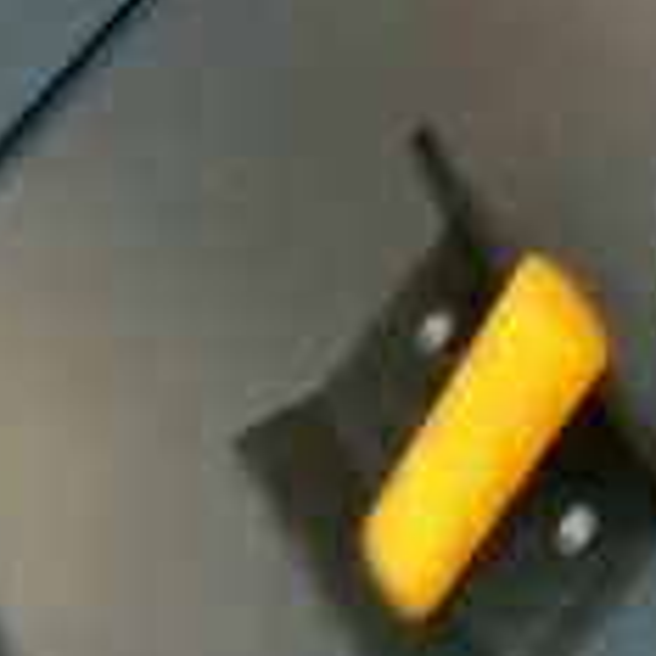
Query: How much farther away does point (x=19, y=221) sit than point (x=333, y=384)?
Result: Estimated 2.6 inches.
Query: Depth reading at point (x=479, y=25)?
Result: Its depth is about 14.3 inches.
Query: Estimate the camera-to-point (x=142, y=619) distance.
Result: It's about 14.1 inches away.
